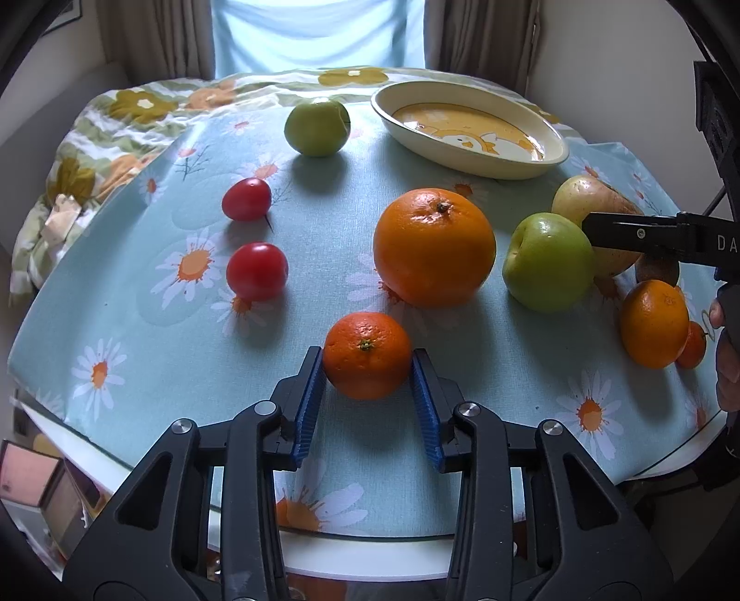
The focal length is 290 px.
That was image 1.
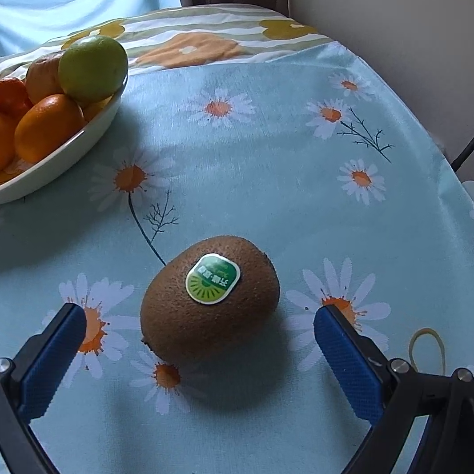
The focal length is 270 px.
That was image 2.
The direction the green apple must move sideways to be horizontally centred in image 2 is right.
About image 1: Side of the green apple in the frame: right.
